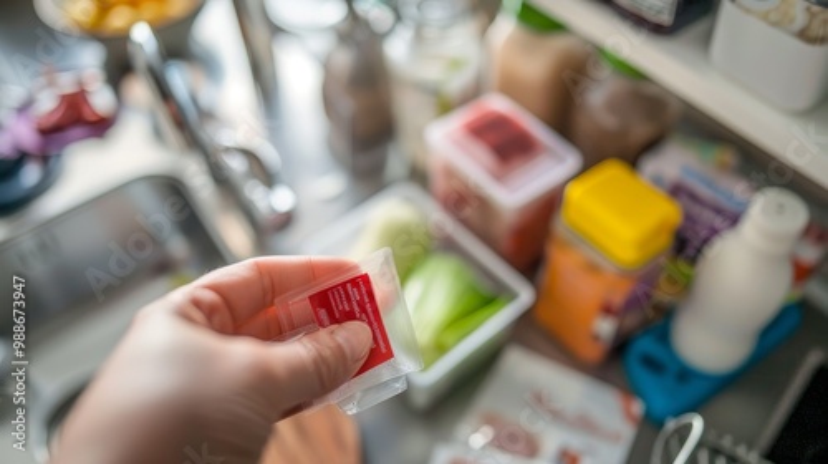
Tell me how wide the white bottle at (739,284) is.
0.068 meters

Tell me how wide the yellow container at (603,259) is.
0.086 meters

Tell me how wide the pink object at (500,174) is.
0.112 meters

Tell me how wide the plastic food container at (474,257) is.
0.158 meters

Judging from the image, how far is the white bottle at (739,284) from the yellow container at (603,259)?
0.100 meters

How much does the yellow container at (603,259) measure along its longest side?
0.145 meters

